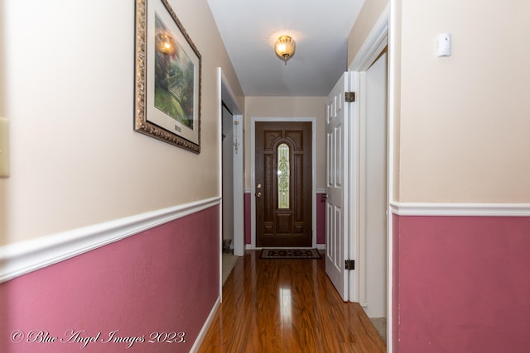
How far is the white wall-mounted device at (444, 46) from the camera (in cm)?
134.2
